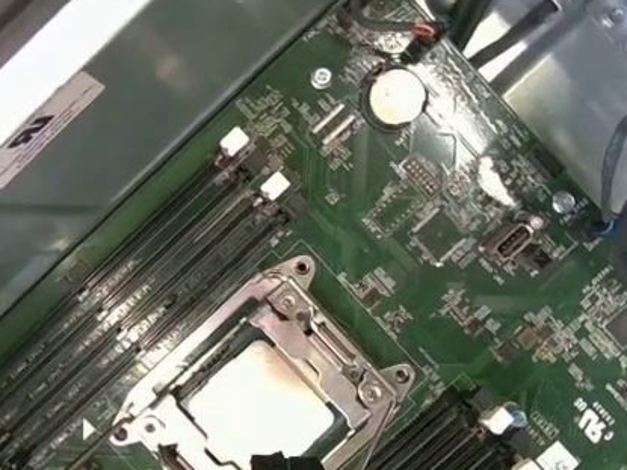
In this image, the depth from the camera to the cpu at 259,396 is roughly 22cm.
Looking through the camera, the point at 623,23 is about 25cm away.
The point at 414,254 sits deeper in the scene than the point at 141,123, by 7cm.
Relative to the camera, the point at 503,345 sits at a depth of 24cm.
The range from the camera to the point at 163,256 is 22cm.
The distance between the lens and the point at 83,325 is 22cm.
